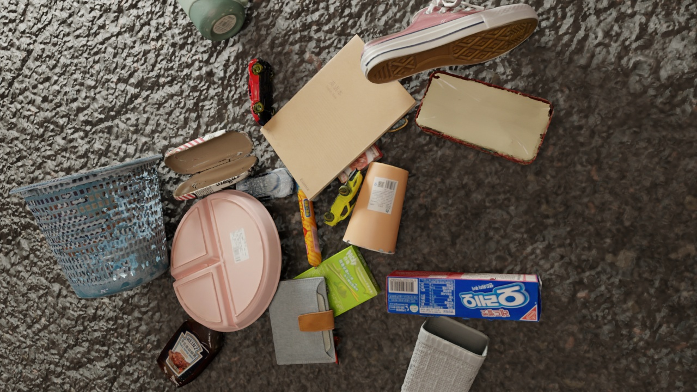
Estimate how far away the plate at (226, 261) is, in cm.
80.3
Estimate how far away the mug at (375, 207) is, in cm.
72.9
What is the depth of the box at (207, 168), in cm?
81.7
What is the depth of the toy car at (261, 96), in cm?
79.9
